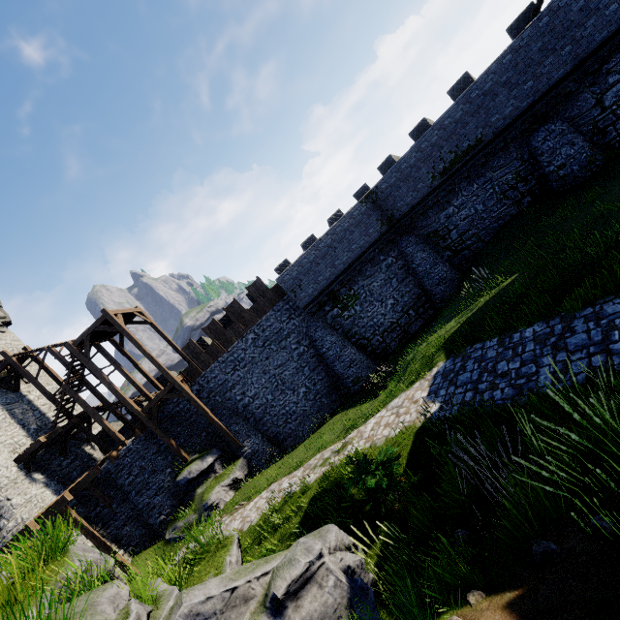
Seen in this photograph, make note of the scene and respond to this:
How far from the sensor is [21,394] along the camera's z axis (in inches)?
874

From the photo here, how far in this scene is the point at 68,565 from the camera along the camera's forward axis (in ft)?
17.5

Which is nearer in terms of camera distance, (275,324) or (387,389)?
(387,389)

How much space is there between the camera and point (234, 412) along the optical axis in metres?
20.7

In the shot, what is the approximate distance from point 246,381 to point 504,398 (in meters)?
16.4

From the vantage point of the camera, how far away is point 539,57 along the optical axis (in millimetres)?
13336

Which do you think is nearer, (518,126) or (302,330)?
(518,126)

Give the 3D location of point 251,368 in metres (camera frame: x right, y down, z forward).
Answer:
(-3.91, 3.91, 20.69)

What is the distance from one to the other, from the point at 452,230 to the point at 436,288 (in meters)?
3.67

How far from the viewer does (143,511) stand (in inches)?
749

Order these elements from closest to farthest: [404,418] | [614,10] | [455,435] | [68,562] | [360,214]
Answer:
[68,562]
[455,435]
[404,418]
[614,10]
[360,214]

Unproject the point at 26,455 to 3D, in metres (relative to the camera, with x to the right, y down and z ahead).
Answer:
(-16.55, 8.52, 18.11)

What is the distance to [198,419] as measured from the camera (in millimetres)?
20672

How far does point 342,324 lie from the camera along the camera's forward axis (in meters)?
20.9

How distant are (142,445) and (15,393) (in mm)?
10792

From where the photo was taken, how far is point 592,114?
1380 cm

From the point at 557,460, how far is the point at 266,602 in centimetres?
470

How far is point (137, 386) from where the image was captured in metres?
21.2

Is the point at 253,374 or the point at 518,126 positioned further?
the point at 253,374

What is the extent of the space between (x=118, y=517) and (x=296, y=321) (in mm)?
16238

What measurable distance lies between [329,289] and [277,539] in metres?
13.9

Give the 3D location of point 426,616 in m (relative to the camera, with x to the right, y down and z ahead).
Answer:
(1.27, 3.33, 3.36)

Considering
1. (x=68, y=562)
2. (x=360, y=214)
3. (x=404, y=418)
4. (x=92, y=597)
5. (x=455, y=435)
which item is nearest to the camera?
(x=92, y=597)
